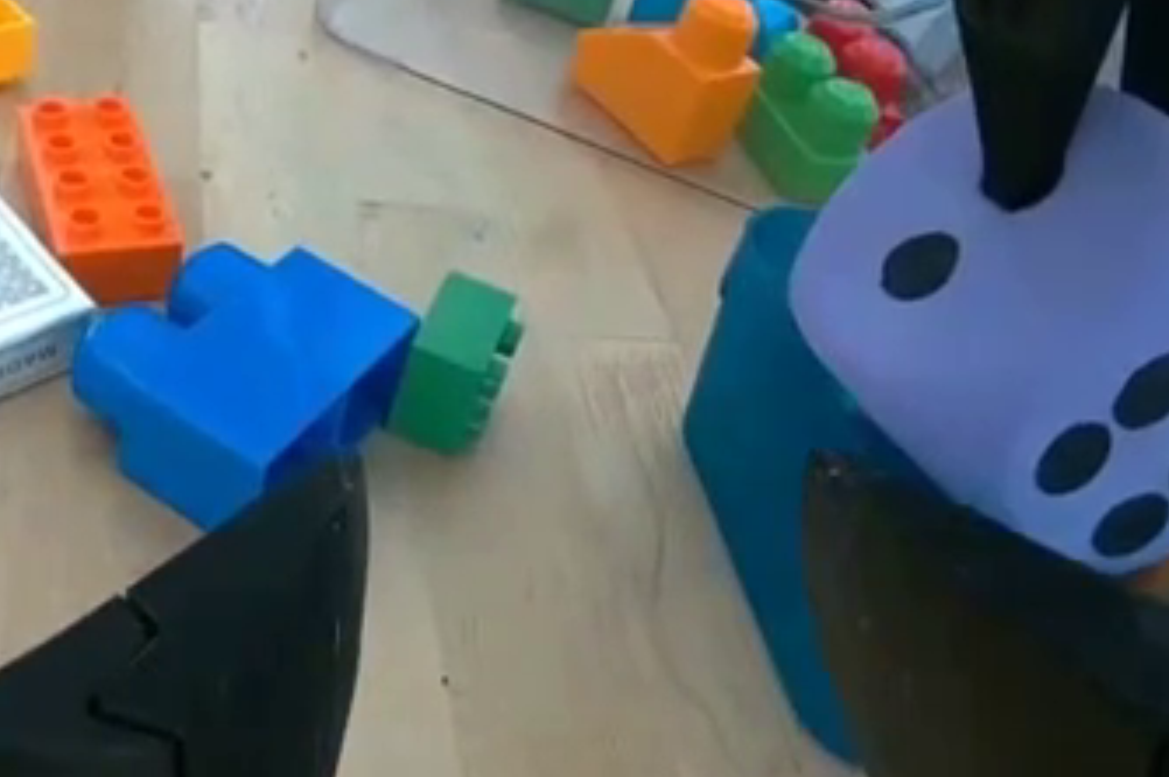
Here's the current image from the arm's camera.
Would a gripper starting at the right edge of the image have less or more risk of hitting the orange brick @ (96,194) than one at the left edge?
Less.
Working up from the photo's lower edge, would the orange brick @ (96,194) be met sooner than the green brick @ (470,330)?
No.
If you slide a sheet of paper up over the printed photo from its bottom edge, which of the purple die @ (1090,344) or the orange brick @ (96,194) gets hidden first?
The purple die.
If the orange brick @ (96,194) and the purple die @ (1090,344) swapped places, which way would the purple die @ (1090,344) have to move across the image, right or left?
Left.
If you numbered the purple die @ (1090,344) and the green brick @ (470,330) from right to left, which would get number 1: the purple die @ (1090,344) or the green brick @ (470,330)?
The purple die.
